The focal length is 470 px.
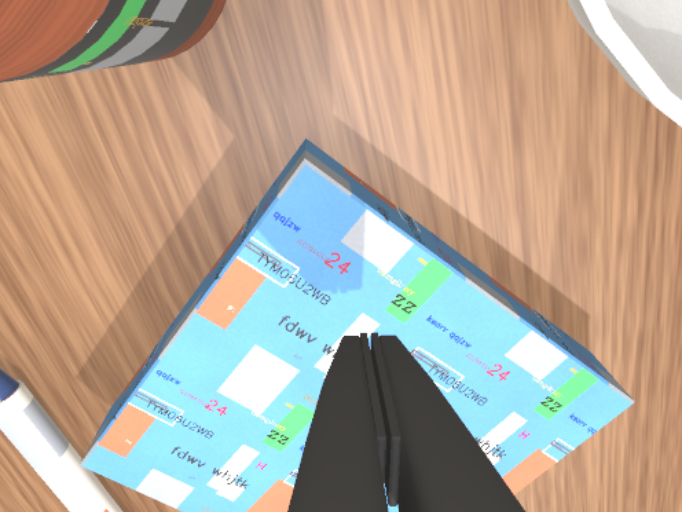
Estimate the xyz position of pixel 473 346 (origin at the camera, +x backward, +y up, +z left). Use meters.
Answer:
(-0.130, -0.025, -0.036)

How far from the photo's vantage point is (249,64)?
121mm

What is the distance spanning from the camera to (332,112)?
0.417 feet

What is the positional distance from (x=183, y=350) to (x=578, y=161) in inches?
4.83

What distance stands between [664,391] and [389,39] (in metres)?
0.158

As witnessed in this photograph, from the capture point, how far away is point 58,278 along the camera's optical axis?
14.3 cm

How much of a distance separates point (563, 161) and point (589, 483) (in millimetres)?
137

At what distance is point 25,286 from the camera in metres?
0.143

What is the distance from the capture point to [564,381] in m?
0.137

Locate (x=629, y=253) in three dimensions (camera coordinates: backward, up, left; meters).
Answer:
(-0.151, 0.001, -0.090)

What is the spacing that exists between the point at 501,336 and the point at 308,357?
0.173ft

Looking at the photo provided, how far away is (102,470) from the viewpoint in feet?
0.467

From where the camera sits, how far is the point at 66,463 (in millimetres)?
162

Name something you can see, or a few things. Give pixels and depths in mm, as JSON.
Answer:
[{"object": "marker", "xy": [70, 479], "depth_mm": 164}, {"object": "box", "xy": [285, 336], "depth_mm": 126}]

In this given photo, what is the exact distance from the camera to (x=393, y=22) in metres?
0.119
